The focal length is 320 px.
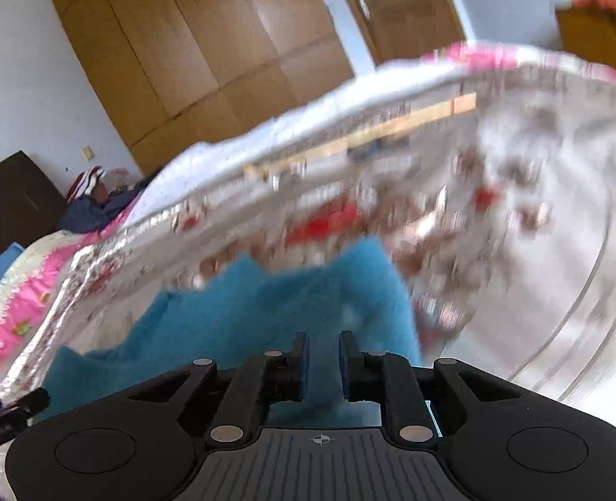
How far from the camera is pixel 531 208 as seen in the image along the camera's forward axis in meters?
0.22

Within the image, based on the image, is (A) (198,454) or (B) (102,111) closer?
(A) (198,454)

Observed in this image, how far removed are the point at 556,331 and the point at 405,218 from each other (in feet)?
0.58

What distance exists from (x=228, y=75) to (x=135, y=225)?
5.155ft

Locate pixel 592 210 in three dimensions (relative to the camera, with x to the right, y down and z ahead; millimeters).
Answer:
(223, -35, 180)

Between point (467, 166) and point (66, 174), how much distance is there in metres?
1.90

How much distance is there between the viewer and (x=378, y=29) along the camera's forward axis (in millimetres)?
2102

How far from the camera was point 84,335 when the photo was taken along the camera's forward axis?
0.39 meters

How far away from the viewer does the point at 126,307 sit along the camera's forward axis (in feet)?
1.31

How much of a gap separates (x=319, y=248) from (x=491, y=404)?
0.26 meters

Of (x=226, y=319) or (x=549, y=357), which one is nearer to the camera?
(x=549, y=357)

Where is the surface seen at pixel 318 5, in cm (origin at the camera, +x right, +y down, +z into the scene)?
(4.8, -155.4, 161.6)

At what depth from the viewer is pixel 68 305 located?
59.2cm

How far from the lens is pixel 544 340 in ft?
0.47

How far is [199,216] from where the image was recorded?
59.8 centimetres

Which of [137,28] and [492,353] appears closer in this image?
[492,353]

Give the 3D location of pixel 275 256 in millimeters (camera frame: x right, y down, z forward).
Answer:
(-34, 6, 334)

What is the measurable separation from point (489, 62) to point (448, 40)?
6.604 ft

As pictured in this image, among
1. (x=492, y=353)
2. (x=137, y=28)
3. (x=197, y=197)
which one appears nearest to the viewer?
(x=492, y=353)

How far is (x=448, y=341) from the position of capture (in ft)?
0.60

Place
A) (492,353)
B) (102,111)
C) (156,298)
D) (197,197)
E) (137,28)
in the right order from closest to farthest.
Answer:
1. (492,353)
2. (156,298)
3. (197,197)
4. (137,28)
5. (102,111)

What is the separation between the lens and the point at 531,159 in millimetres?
258

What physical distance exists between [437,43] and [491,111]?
2498 mm
